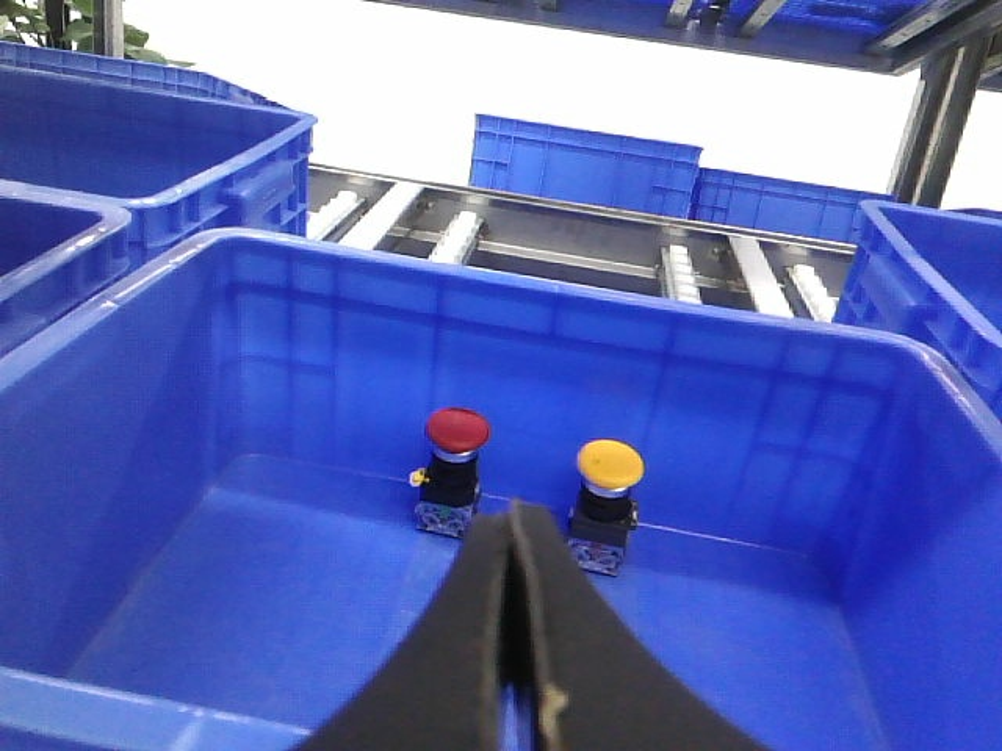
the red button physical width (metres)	0.037
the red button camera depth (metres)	0.433
